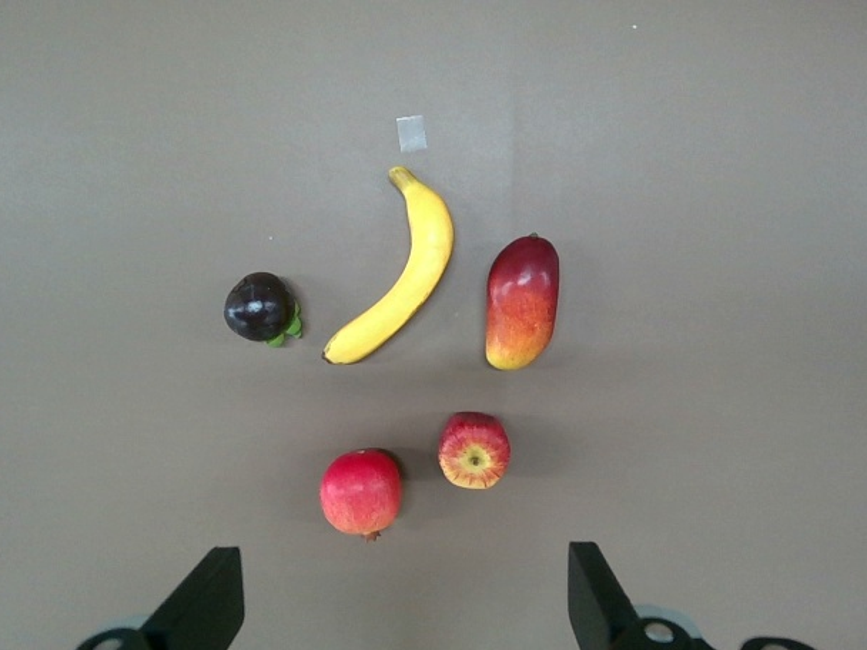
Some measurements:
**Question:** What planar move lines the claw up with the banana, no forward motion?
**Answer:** left by 1.7 in, then up by 2.3 in

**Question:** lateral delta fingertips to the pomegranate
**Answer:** left by 2.6 in

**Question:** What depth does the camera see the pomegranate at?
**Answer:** approx. 19.8 in

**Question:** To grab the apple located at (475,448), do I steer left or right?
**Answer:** right

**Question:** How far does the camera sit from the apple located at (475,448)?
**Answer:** approx. 19.4 in

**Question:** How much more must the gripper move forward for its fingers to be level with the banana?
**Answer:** approx. 13.3 in

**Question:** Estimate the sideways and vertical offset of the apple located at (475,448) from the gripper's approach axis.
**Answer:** right by 1.5 in, then down by 2.2 in

